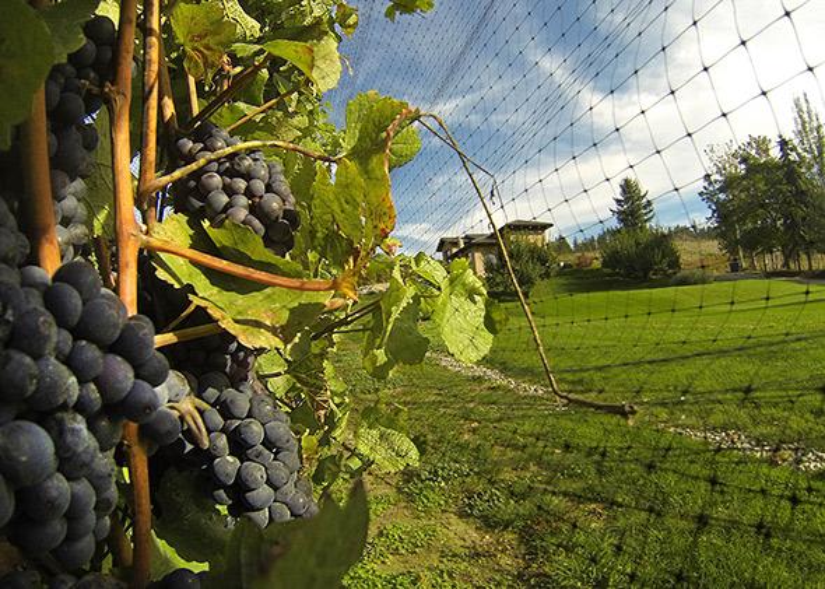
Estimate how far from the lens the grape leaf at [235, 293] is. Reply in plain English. The picture puts the grape leaf at [235, 293] at a depth of 57.3 cm.
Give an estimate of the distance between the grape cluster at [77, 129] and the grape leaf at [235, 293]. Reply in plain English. The distance from the grape cluster at [77, 129] to the grape leaf at [235, 293] is 12.1 cm.
